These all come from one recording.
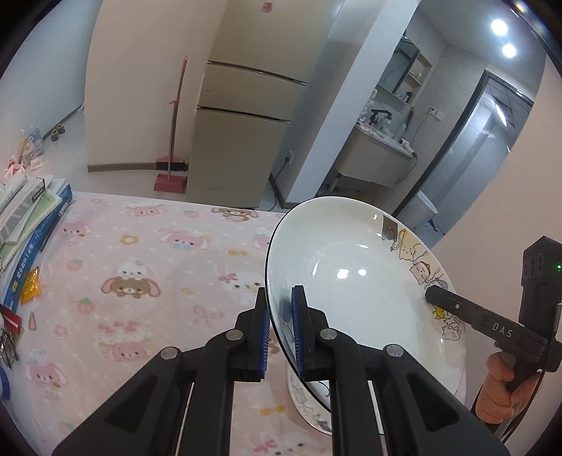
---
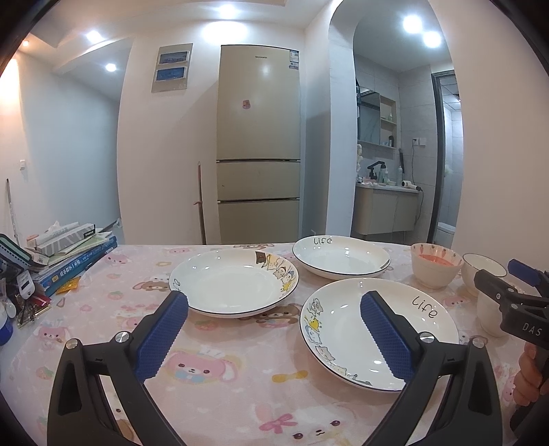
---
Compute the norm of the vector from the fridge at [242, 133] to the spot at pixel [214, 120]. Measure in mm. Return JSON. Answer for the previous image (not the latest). {"result_mm": 176}
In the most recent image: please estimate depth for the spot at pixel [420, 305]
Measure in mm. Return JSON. {"result_mm": 235}
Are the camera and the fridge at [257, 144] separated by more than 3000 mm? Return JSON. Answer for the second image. {"result": false}
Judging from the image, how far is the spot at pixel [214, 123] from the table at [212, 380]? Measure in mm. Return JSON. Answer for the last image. {"result_mm": 1715}
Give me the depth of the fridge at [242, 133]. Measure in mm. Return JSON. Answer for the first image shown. {"result_mm": 1052}
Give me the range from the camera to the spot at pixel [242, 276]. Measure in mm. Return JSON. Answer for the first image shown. {"result_mm": 342}
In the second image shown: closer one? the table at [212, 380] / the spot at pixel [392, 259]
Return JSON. {"result": "table at [212, 380]"}
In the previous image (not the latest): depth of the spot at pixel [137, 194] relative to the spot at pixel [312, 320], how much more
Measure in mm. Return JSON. {"result_mm": 1155}
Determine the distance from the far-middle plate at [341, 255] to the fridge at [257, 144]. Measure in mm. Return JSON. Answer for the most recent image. {"result_mm": 942}
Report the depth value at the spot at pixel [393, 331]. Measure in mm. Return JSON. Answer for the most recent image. {"result_mm": 69}
